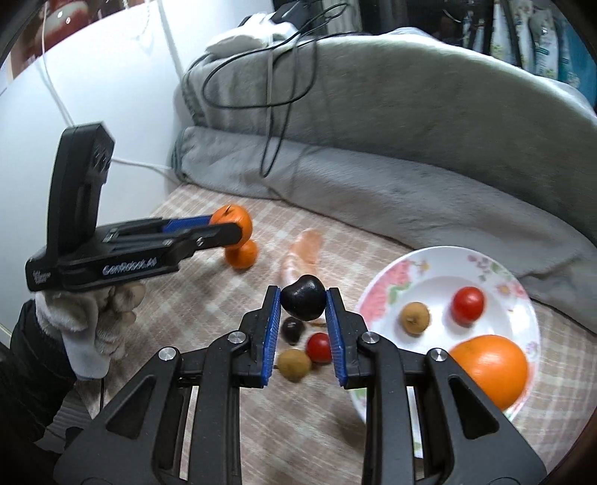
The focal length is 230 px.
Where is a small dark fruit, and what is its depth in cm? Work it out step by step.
Location: (303, 297)
Edges: (287, 312), (324, 286)
Apparent span = √((324 − 287)² + (312 − 286)²) = 45 px
Actual span ≈ 2.4 cm
Distance = focal length × actual span / apparent span = 230 × 2.4 / 45 = 12.3 cm
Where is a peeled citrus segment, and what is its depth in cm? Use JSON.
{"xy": [302, 254], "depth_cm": 22.3}
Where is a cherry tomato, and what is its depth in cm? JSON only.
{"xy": [467, 304], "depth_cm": 14.4}
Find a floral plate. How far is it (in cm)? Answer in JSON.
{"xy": [384, 295], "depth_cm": 17.1}
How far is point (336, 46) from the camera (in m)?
0.17
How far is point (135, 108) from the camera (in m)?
0.28
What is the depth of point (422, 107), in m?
0.17
